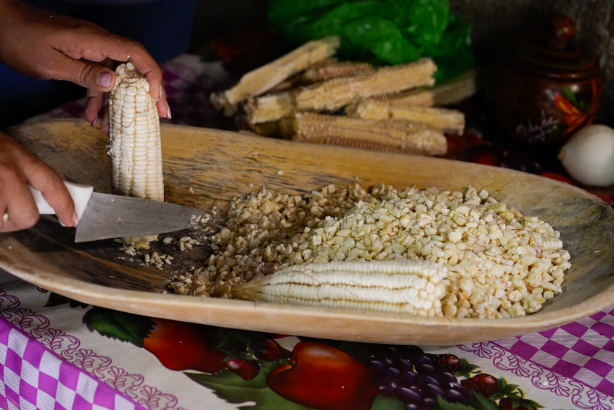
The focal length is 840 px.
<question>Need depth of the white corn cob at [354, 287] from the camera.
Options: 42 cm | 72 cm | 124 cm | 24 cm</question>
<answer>72 cm</answer>
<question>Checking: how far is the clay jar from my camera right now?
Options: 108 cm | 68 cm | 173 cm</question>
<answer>108 cm</answer>
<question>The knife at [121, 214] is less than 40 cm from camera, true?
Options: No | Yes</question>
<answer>No</answer>
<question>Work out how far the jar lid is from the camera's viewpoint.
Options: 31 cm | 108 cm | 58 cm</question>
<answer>108 cm</answer>
